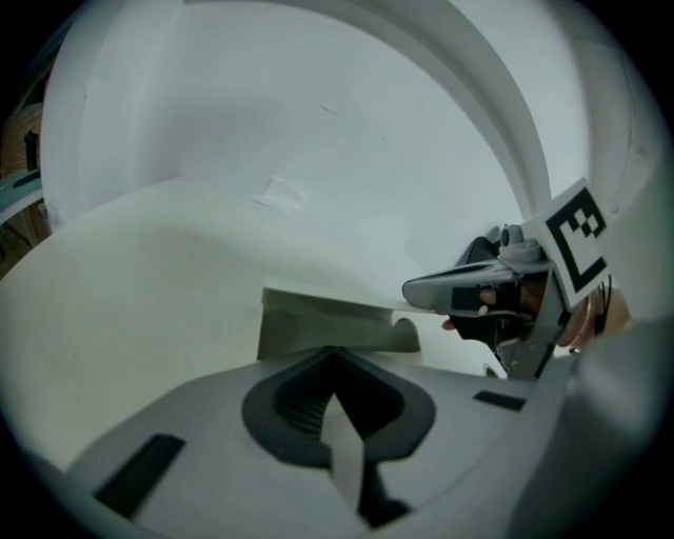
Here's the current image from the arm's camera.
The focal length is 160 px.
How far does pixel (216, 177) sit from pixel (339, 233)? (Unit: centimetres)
Best guess: 38.1 cm.
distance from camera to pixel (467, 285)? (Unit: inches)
Roughly 4.1 in.
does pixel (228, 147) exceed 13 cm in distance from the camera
Yep
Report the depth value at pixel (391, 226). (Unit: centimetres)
I'd estimate 53.5 cm.
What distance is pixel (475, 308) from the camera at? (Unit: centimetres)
Somewhere near 9.6 cm.
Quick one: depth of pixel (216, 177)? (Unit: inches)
It's 13.3 in away.
